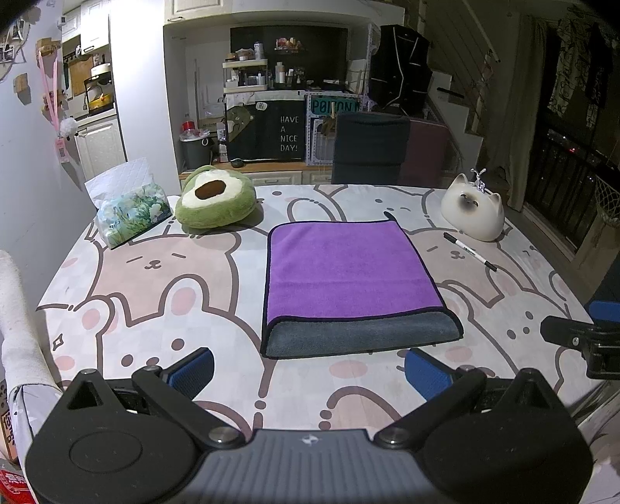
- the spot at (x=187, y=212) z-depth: 53 centimeters.
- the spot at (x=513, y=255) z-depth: 57 centimeters.
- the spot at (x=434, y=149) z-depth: 186 centimeters.
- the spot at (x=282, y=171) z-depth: 211 centimeters.
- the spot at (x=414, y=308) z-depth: 44 centimeters.
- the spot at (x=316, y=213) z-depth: 64 centimeters.
